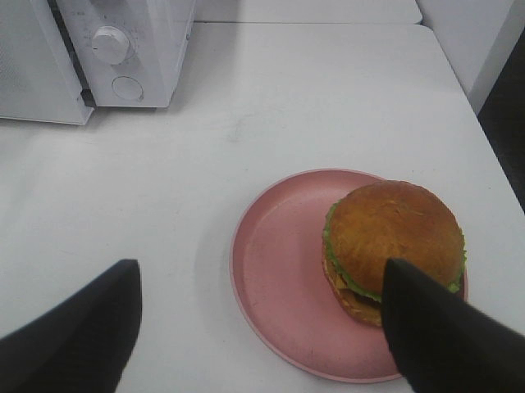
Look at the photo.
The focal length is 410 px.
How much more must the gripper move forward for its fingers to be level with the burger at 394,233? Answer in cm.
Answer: About 16.6cm.
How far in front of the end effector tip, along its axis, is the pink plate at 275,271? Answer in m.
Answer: About 0.225m.
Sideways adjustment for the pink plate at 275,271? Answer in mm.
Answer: 16mm right.
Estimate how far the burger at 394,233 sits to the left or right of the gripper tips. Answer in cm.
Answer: 10.1cm right.
